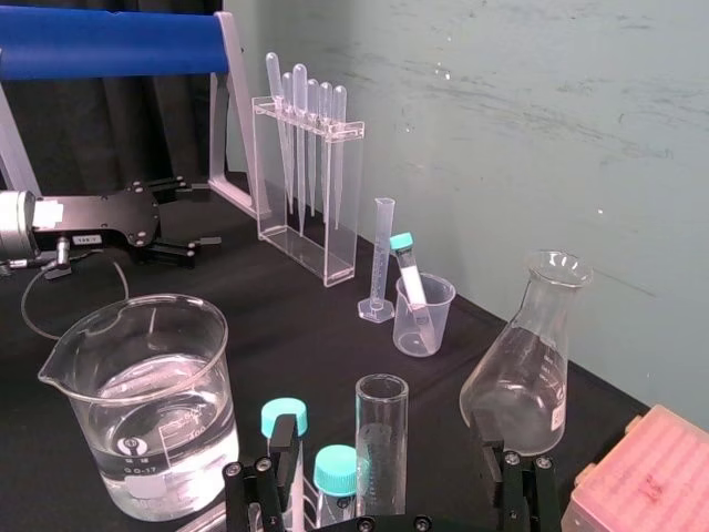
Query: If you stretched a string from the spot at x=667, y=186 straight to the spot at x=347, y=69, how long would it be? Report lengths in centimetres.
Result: Best guess: 67.4 centimetres.
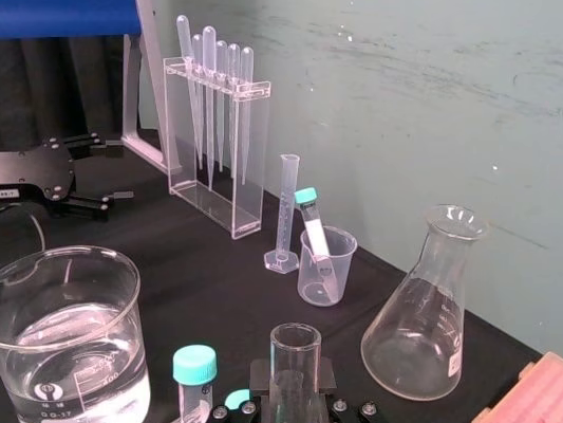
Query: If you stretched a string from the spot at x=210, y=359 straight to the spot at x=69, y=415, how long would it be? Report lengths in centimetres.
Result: Best guess: 11.0 centimetres.
